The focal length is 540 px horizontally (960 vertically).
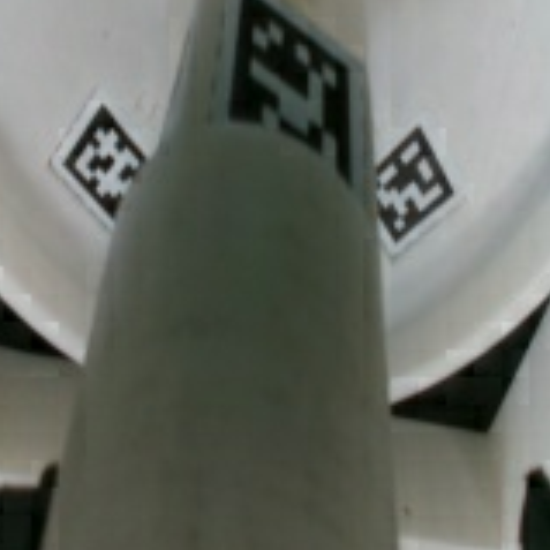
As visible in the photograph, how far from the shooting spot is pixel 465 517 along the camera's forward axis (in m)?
0.207

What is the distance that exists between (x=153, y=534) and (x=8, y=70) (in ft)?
0.399

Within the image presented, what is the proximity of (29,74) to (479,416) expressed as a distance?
174 millimetres

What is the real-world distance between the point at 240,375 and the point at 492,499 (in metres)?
0.184

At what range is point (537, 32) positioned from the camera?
0.459 ft

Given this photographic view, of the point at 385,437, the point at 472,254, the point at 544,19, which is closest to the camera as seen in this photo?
the point at 385,437

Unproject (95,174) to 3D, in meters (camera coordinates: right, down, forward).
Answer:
(-0.053, -0.017, 0.159)

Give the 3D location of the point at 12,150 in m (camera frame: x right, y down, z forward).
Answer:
(-0.073, -0.019, 0.149)

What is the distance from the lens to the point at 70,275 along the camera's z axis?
166 mm

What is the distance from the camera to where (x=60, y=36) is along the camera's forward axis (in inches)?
5.55

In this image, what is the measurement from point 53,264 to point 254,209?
0.392ft

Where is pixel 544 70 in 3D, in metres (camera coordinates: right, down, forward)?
(0.070, -0.030, 0.143)

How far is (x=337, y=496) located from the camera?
0.052 m

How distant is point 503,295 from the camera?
159 millimetres

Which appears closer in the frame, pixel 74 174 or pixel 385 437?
pixel 385 437

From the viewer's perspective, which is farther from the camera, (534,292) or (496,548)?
(496,548)

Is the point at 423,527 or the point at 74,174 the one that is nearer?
the point at 74,174

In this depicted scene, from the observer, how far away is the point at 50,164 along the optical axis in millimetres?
154

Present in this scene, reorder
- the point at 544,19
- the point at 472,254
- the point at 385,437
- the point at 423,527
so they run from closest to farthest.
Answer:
the point at 385,437 < the point at 544,19 < the point at 472,254 < the point at 423,527

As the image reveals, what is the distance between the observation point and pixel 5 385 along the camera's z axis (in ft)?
0.628

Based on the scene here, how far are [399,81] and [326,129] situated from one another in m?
0.072

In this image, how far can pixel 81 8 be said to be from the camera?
137 millimetres

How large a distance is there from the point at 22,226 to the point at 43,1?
0.038 metres
